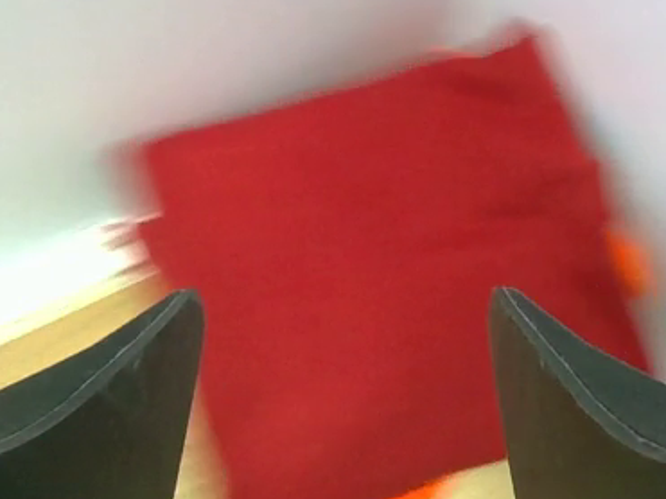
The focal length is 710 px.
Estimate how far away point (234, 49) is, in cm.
33.4
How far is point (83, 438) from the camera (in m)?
0.089
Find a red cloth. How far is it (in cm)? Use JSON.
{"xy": [343, 227], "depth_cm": 34.9}
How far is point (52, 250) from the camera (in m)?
0.395
